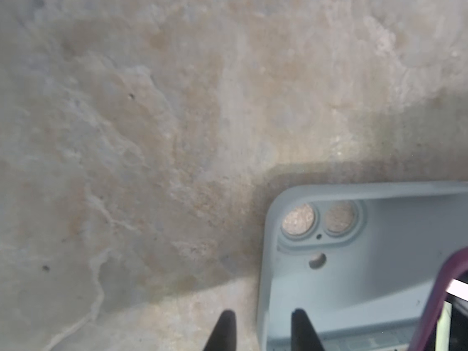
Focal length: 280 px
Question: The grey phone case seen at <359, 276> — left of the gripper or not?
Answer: No.

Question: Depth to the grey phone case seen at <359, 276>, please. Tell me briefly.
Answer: The z-distance from the camera to the grey phone case seen at <359, 276> is 0.125 meters.

